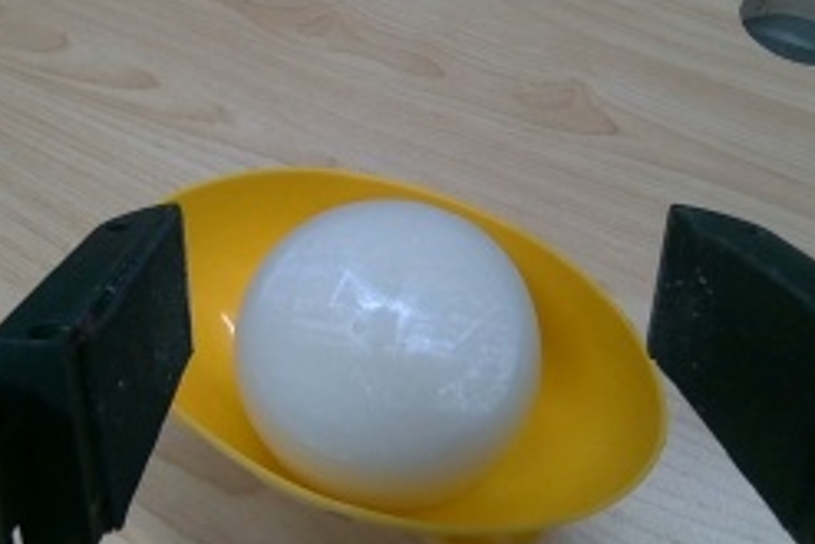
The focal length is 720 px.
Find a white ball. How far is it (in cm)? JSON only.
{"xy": [391, 318], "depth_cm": 14.5}
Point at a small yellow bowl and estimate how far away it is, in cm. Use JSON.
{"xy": [579, 456], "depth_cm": 15.3}
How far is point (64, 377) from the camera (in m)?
0.069
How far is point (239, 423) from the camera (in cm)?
15.4
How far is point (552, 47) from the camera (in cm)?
28.1
